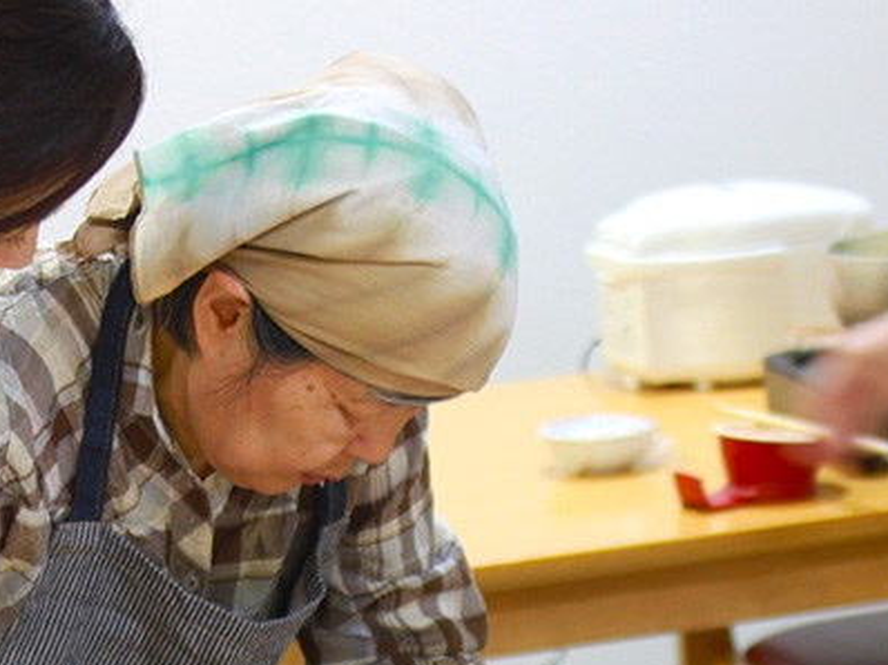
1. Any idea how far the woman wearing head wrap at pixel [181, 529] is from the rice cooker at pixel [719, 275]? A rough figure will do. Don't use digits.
One hundred twenty-two centimetres.
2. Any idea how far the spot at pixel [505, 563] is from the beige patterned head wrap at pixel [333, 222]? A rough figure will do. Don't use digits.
Eighty-eight centimetres.
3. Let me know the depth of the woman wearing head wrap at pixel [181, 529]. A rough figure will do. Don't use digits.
One hundred ninety-four centimetres.
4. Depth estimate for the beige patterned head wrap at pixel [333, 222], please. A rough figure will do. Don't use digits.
One hundred seventy centimetres.
